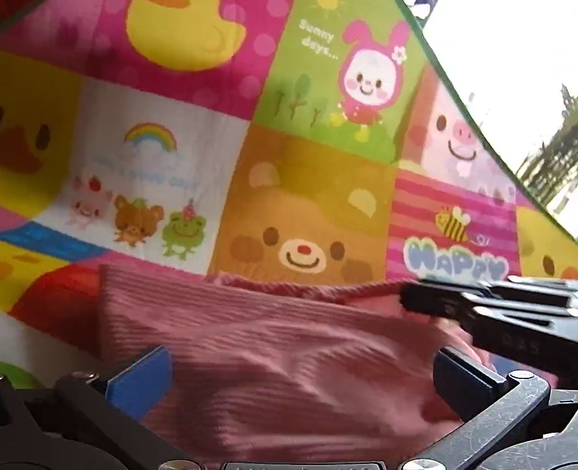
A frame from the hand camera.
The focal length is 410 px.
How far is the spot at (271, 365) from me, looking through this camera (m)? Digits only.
0.164
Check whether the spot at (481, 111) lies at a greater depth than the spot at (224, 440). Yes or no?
yes
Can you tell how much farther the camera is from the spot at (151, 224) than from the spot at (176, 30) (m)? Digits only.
0.065
